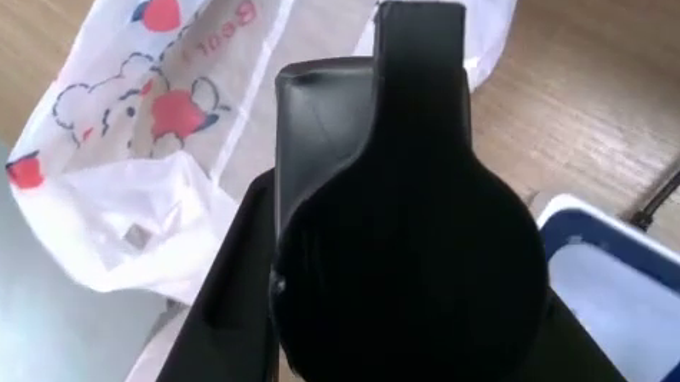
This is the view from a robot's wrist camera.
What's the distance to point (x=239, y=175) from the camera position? 0.325m
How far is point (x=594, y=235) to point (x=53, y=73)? 0.407m
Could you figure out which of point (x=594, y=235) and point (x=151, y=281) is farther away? point (x=151, y=281)
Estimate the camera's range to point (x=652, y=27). 0.258m
